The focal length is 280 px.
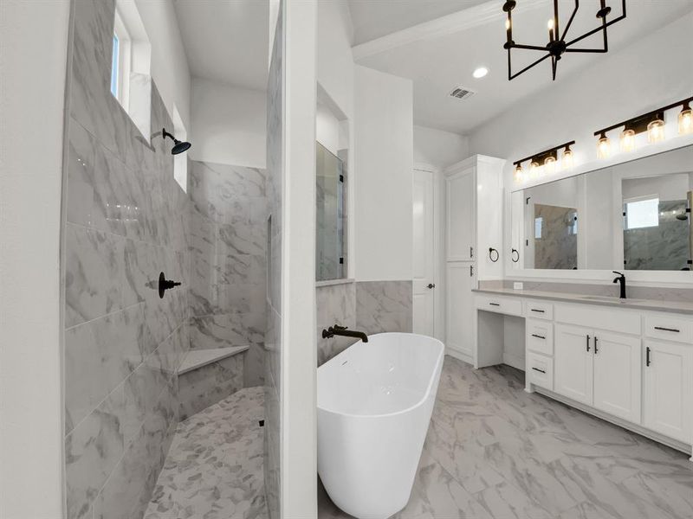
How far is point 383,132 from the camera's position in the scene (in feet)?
8.81

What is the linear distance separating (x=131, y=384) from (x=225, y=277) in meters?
1.62

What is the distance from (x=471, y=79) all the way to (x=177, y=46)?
2.67m

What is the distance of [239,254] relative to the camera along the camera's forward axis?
2846 millimetres

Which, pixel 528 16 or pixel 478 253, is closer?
pixel 528 16

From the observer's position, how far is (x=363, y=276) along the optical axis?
2586mm

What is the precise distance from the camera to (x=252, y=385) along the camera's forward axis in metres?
2.76

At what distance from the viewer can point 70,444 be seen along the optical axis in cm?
79

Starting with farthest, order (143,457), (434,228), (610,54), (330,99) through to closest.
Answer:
(434,228) > (610,54) > (330,99) > (143,457)

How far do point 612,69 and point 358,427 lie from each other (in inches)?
139

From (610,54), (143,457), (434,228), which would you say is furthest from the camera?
(434,228)

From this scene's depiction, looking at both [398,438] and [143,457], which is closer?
[398,438]

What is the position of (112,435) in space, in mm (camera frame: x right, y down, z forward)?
(-868, 653, 1049)

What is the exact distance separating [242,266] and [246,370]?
39.9 inches

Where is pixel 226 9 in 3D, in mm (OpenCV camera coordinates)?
(-880, -1832, 2076)

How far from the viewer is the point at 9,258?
265 millimetres

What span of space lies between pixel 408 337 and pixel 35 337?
7.50 feet

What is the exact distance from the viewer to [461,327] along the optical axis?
351cm

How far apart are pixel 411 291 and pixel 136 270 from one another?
2198mm

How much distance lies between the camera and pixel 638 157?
2.32 metres

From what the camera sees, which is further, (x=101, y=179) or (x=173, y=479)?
(x=173, y=479)

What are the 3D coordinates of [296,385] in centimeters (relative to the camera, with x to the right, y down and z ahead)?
(-15, 37, 83)

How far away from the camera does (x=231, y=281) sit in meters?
2.82
